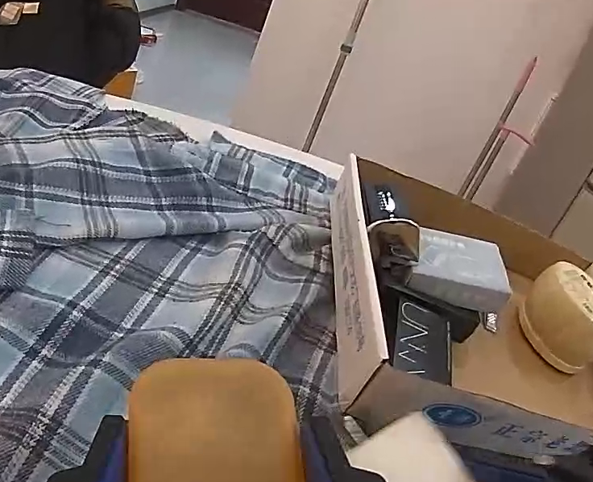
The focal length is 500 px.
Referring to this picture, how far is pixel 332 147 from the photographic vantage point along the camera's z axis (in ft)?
5.430

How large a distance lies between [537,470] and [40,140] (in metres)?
0.310

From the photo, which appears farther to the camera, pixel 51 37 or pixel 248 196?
pixel 51 37

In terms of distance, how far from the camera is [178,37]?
3.286 m

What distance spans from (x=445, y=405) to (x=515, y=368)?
12.1 cm

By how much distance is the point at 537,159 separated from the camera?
1443 millimetres

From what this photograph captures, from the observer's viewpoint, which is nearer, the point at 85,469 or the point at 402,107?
the point at 85,469

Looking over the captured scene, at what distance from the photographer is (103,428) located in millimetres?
101

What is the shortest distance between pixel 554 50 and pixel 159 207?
155.4cm

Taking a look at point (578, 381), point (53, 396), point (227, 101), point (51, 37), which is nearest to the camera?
point (53, 396)

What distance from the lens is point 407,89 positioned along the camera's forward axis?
1.528 m

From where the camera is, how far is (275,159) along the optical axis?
373 mm

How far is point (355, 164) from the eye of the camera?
0.322m

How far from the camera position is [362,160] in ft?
1.106

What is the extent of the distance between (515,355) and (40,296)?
28.5 centimetres

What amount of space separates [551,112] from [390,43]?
1.870ft

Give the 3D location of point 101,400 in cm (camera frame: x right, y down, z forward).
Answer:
(-7.1, 5.8, 16.5)

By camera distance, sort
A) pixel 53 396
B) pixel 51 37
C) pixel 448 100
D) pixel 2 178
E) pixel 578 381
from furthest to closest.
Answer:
pixel 448 100, pixel 51 37, pixel 578 381, pixel 2 178, pixel 53 396

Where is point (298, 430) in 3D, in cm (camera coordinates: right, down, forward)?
(0.1, 4.7, 11.7)

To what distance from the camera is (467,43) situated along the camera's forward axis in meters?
1.419

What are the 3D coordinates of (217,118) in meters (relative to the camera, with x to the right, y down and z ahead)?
(-0.362, -0.591, 2.313)

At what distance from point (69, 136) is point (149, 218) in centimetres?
8.2

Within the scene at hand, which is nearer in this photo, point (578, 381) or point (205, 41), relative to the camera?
point (578, 381)
